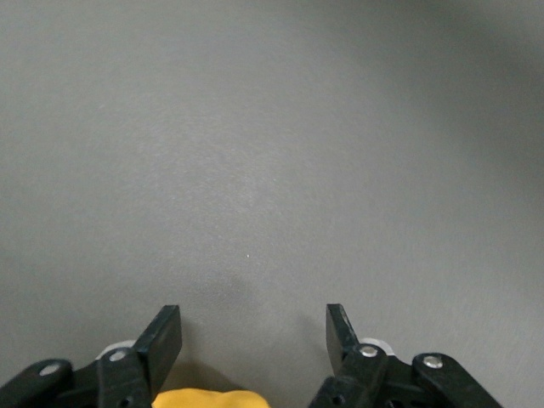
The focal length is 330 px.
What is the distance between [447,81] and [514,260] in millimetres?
138

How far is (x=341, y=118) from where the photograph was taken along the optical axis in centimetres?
22.5

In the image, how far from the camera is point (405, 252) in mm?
214

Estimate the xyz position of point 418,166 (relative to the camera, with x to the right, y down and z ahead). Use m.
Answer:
(0.100, -0.029, 0.227)

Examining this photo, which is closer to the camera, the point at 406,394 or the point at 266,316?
the point at 406,394

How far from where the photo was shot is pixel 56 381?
98 millimetres

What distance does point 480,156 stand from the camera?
23.7 cm

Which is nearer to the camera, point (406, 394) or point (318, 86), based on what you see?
point (406, 394)

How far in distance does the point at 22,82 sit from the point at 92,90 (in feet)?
0.128

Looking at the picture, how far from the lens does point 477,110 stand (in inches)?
9.61

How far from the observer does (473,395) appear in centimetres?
8.8

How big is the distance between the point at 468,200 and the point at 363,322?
0.375 feet

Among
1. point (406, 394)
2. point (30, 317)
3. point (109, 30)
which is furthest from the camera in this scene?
point (109, 30)

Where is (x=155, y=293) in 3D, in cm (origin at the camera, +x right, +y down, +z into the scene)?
(-6.8, 4.9, 18.7)

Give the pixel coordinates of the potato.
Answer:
(204, 399)

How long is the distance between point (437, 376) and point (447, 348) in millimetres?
132

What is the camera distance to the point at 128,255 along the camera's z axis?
0.188 m

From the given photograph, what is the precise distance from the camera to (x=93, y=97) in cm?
20.1
